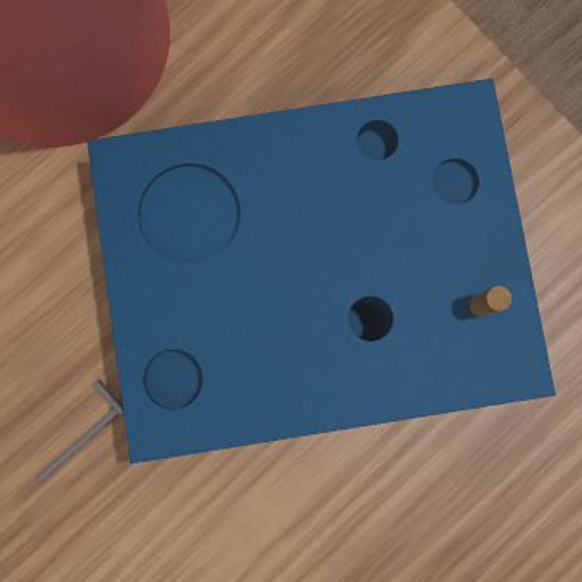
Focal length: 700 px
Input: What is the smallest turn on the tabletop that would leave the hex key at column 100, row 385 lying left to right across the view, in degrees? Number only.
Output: 42
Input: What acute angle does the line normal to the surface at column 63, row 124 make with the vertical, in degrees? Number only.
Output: 87
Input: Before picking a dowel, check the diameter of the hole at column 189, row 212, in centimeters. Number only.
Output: 5
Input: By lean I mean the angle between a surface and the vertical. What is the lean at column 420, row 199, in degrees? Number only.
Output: 90
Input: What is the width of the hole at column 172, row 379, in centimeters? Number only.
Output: 3
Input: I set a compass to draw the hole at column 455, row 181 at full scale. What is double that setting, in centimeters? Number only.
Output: 2
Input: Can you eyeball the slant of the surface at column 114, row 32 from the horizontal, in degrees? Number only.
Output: 88
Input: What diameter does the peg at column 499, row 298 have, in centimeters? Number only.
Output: 1
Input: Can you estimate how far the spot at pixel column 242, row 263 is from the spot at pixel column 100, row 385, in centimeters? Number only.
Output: 10
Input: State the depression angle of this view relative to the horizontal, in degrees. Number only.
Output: 83
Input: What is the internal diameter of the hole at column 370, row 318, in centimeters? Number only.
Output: 2
